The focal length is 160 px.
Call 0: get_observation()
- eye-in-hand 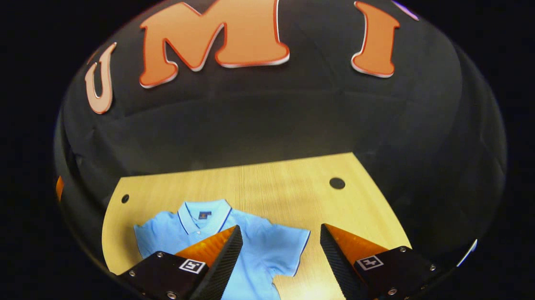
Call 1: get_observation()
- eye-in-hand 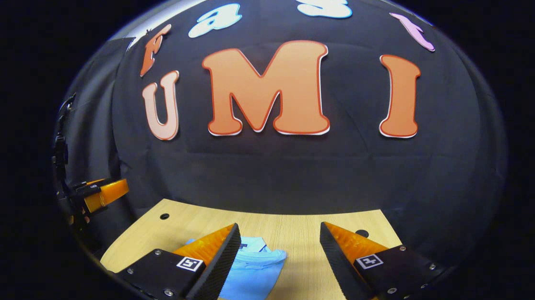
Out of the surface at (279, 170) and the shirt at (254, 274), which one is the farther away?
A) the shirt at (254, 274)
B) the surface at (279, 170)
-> B
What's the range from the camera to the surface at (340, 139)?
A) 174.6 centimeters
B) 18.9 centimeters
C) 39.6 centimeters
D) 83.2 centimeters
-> C
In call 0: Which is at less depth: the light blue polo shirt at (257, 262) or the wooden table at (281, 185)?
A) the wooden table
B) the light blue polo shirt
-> B
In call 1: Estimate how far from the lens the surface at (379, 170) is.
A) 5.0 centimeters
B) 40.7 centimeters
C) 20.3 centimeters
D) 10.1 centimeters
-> B
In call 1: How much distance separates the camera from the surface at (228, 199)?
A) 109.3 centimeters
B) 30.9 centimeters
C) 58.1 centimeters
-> C
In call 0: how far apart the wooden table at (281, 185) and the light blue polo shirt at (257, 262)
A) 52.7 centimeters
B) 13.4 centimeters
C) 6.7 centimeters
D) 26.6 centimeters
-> D
